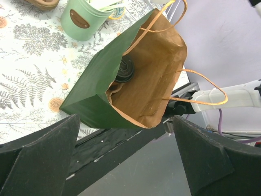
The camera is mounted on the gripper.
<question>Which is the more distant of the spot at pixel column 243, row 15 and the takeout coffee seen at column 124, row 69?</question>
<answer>the spot at pixel column 243, row 15</answer>
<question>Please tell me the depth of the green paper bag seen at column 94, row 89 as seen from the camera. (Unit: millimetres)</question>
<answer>258 millimetres</answer>
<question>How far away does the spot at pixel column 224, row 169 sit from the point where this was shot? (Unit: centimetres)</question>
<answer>7.1 centimetres</answer>
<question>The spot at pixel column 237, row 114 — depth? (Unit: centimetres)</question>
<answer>72.5 centimetres</answer>
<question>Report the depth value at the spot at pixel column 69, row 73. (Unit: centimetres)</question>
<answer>46.4 centimetres</answer>
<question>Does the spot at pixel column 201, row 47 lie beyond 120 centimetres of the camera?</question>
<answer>no</answer>
